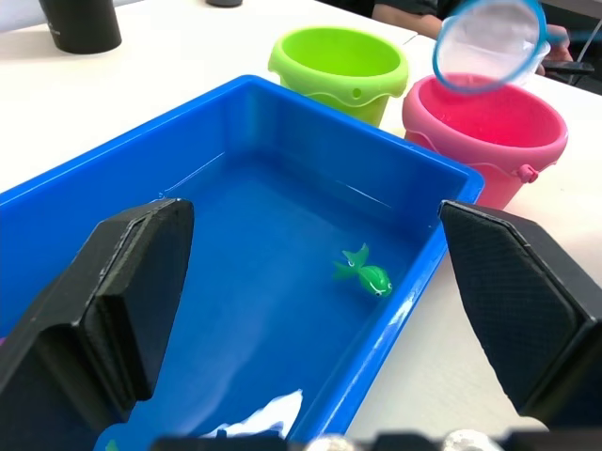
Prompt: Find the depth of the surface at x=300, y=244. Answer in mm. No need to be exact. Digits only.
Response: 256

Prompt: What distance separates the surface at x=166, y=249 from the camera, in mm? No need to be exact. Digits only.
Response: 76

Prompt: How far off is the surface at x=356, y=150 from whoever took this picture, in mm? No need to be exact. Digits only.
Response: 264

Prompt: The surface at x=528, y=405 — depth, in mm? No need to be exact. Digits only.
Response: 66

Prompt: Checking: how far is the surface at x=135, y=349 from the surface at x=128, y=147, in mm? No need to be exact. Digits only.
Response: 190

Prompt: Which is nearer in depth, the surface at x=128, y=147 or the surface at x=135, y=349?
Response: surface at x=135, y=349

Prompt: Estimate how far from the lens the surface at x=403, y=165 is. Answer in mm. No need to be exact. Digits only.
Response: 248

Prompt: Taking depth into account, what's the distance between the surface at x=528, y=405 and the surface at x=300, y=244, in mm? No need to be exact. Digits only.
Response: 195

